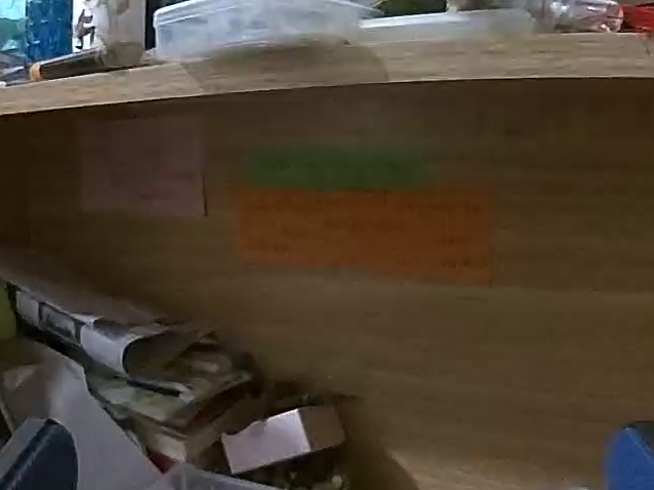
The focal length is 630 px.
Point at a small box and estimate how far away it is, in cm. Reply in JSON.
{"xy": [302, 431], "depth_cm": 44.4}
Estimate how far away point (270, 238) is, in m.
0.502
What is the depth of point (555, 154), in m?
0.400
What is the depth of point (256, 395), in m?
0.511
